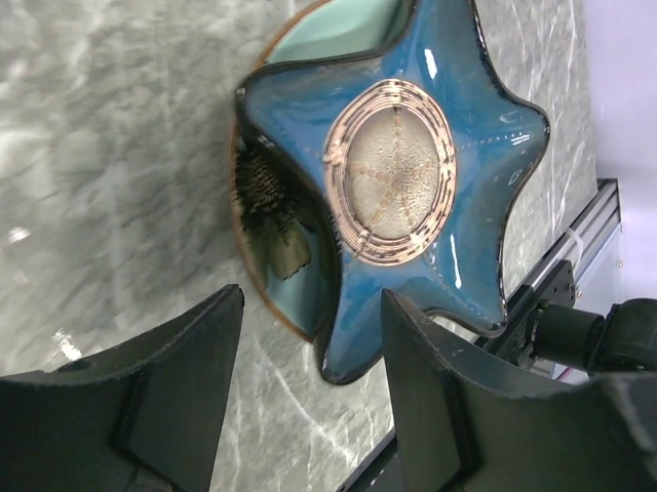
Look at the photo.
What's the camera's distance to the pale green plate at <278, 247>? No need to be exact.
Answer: Around 20 centimeters.
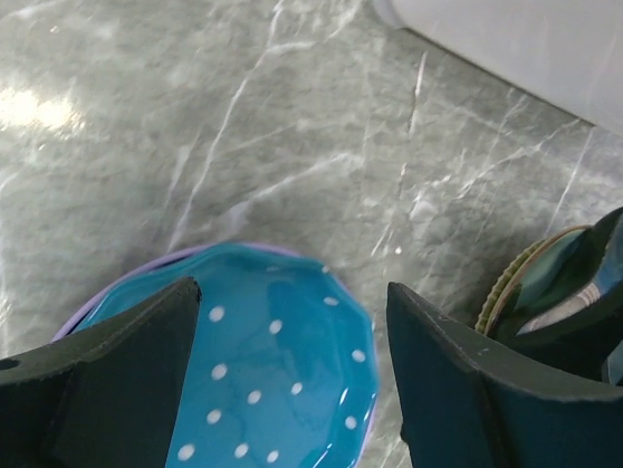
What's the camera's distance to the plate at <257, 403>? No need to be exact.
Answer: Around 25 centimeters.
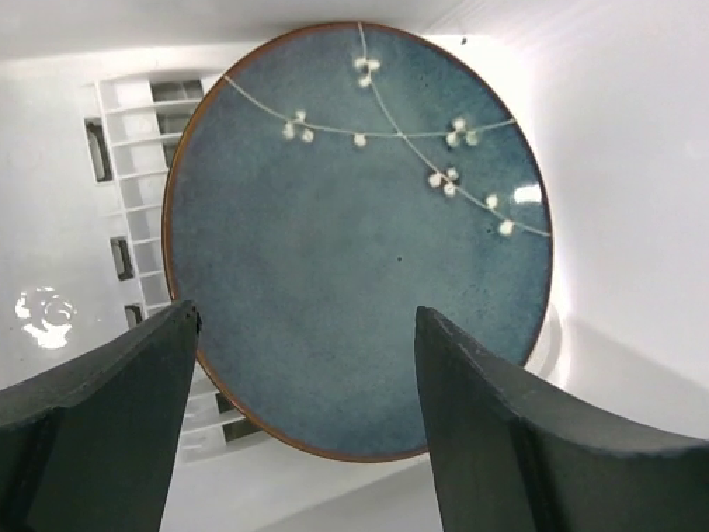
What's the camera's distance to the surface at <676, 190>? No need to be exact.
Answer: Around 28 centimeters.
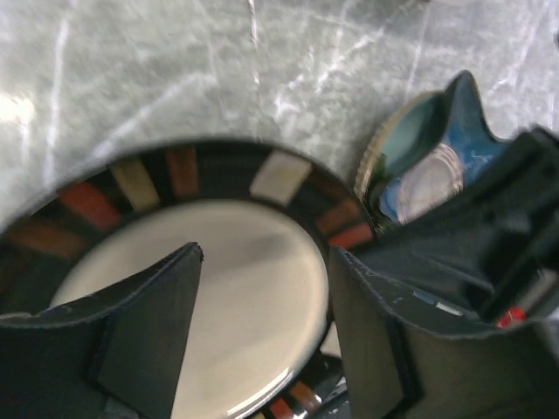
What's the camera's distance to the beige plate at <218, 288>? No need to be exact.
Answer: Around 20 centimeters.
